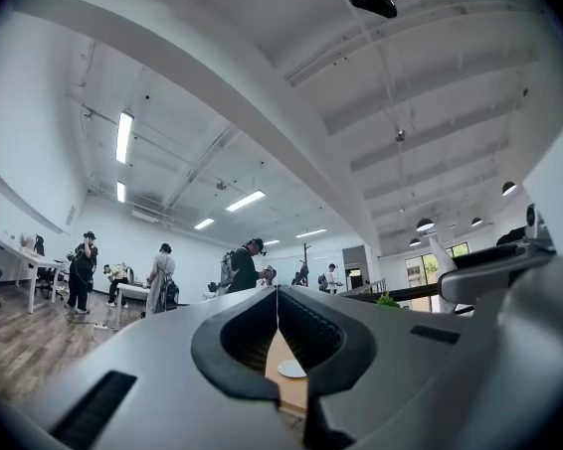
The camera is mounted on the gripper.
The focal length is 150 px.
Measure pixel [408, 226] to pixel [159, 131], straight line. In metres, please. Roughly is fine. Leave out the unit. 10.2
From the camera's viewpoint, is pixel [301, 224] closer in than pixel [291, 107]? No
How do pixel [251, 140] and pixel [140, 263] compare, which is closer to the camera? pixel [251, 140]
